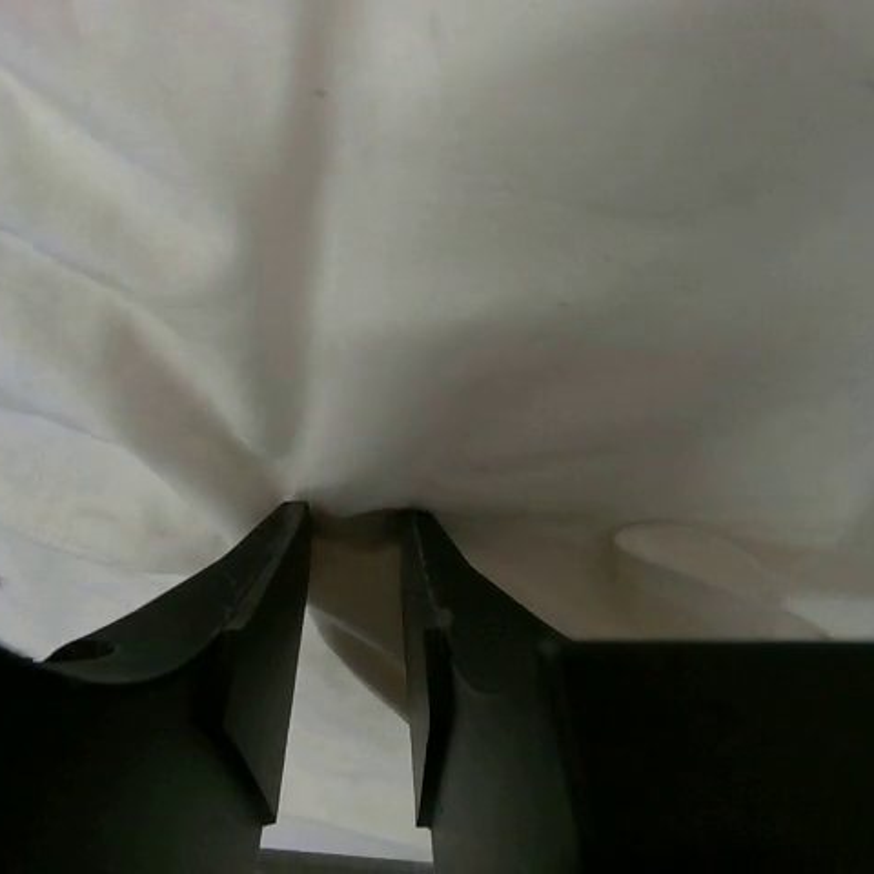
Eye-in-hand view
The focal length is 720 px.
Is the separation between the cloth at (401, 237) and the tool tip below 30 mm? Format: JSON
=> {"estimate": false}
